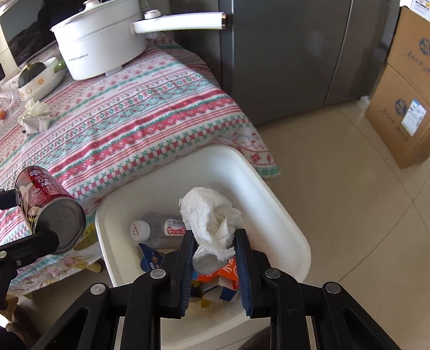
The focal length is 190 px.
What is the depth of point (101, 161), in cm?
22.0
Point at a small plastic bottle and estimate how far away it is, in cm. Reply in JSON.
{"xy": [158, 229], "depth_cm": 30.2}
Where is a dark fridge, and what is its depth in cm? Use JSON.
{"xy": [290, 54], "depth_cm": 42.9}
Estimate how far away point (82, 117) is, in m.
0.285
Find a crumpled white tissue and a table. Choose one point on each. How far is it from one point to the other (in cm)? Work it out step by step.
Crumpled white tissue: at (212, 215), depth ≈ 11.0 cm
Table: at (150, 113), depth ≈ 26.5 cm
Difference across the image ≈ 15.4 cm
Depth difference = 26.5 − 11.0 = 15.5 cm
Straight-line distance = √(difference across the image² + depth difference²) = √(15.4² + 15.5²) = 21.8 cm
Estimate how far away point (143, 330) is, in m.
0.043
